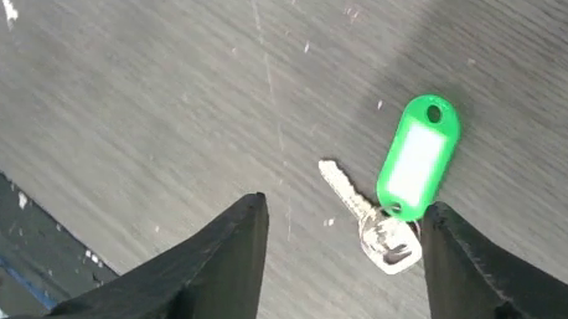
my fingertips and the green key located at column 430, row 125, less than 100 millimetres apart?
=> Yes
